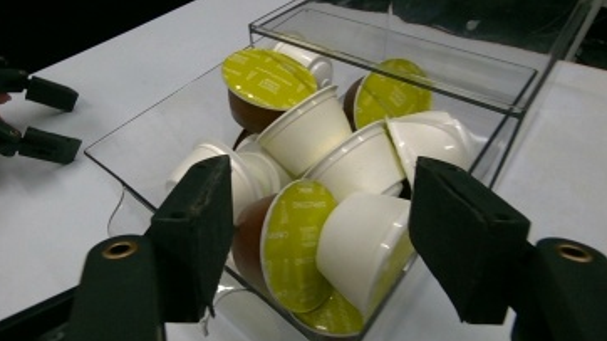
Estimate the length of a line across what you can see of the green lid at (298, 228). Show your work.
Real size ≈ 5.1 cm
Edge pixels: (295, 311), (300, 180)
Size in the image = √((300 − 295)² + (311 − 180)²) = 131 px
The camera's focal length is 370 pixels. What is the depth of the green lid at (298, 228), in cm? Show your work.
Distance from the camera = focal length × real size / size in the image = 370 × 5.1 / 131 = 14.4 cm
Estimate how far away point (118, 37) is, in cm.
48.3
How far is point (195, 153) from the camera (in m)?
0.18
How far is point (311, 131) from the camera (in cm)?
17.4
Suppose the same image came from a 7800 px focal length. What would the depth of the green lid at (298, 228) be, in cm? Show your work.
Distance from the camera = focal length × real size / size in the image = 7800 × 5.1 / 131 = 303.7 cm
